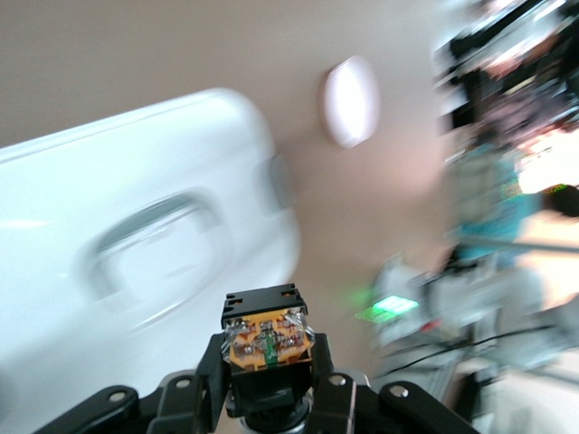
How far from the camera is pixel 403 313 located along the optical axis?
0.966 meters

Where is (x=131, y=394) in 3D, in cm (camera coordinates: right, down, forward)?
(-5.1, 5.5, 11.0)

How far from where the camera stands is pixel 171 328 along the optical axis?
1.042ft

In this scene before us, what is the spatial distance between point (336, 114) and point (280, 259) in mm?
472

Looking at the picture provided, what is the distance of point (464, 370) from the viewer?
946mm

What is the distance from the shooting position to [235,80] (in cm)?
56.0

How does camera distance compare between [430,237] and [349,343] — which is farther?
[430,237]

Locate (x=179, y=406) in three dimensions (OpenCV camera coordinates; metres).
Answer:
(-0.033, 0.055, 0.103)

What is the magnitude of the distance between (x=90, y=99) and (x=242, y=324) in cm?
37.8

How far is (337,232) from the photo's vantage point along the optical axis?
813 millimetres

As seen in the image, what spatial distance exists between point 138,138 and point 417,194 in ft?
3.486

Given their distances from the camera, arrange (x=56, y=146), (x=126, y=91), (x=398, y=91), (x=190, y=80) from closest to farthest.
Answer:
1. (x=56, y=146)
2. (x=126, y=91)
3. (x=190, y=80)
4. (x=398, y=91)

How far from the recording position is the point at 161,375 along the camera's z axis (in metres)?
0.314

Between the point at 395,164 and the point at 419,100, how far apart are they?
0.287 m

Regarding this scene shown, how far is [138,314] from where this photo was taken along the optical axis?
0.962 feet

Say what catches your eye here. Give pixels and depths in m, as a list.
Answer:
- box (118,227): 0.277 m
- switch (267,337): 0.142 m

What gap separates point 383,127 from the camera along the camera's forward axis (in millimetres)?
969

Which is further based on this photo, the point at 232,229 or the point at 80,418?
the point at 232,229
